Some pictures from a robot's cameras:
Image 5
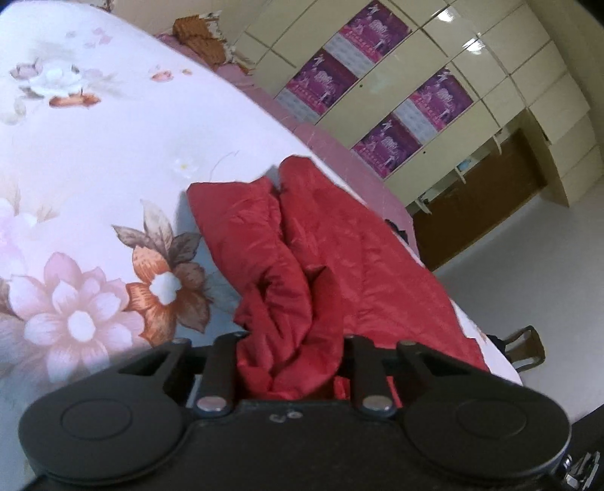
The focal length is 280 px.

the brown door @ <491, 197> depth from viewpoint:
2.54 meters
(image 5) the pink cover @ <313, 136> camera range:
1.49 meters
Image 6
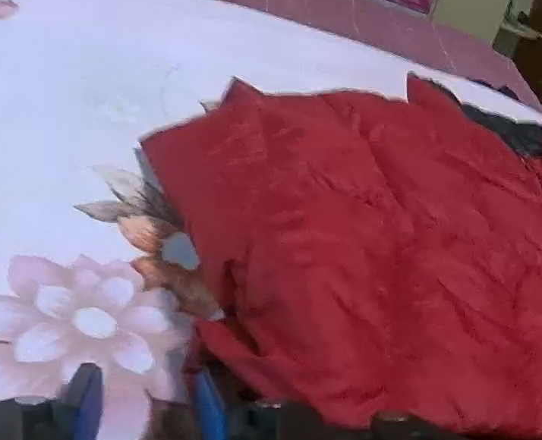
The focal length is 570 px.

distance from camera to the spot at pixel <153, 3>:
0.43 meters
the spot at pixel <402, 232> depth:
0.22 meters
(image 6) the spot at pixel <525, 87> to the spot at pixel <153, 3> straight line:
1.53 meters
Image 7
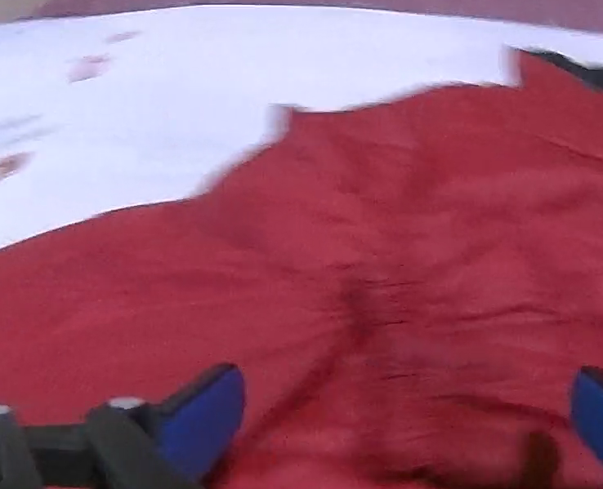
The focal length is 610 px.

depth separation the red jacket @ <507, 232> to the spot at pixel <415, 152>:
0.05 meters
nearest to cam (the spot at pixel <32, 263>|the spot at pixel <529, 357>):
the spot at pixel <529, 357>
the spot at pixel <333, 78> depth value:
0.39 meters
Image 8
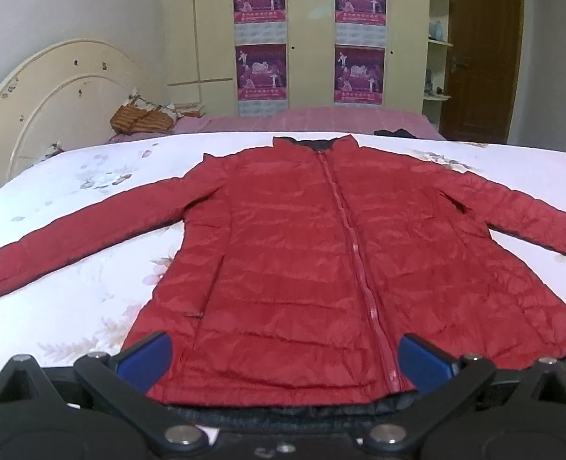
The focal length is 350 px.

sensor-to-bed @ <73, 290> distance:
0.37 meters
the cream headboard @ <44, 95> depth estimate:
1.17 meters
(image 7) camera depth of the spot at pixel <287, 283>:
0.23 meters
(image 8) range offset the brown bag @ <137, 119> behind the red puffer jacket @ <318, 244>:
1.44 meters
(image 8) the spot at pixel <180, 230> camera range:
0.48 meters
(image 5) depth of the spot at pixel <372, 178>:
1.75 meters
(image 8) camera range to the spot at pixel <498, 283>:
0.33 meters
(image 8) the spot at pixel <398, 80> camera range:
2.46 meters
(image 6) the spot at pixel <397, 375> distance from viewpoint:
0.16 meters
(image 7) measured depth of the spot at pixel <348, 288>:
0.23 meters
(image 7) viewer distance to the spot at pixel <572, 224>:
0.25 meters
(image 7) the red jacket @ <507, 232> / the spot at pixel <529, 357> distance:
0.07 meters
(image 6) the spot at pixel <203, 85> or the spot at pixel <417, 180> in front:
the spot at pixel <417, 180>
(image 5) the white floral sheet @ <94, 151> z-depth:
0.16 meters
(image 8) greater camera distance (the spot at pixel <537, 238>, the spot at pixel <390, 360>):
the spot at pixel <537, 238>
